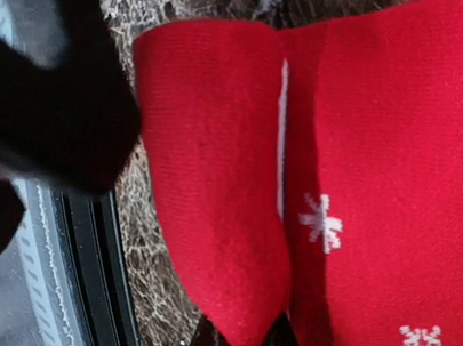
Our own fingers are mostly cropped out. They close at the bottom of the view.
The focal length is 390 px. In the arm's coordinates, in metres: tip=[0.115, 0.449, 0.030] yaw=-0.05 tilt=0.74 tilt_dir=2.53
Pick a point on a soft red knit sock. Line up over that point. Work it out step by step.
Soft red knit sock: pixel (440, 130)
Going straight down, the gripper lands at: (245, 334)
Error right in the picture ~ 0.033 m
Error up in the picture ~ 0.045 m
Picture right, in the arm's axes = (cos(yaw), sin(yaw)) = (cos(-0.05), sin(-0.05)) = (0.999, -0.050)
Picture up, in the arm's axes = (-sin(yaw), cos(yaw)) = (0.050, 0.999)
Move = error right * picture right + error up * picture up = 0.033 * (0.999, -0.050) + 0.045 * (0.050, 0.999) = (0.035, 0.043) m
Target = tip + move = (0.115, 0.449) + (0.035, 0.043) = (0.150, 0.492) m
Length of the move = sqrt(0.035**2 + 0.043**2) = 0.055 m
Lined up before moving (within 0.02 m)? 0.055 >= 0.02, so no
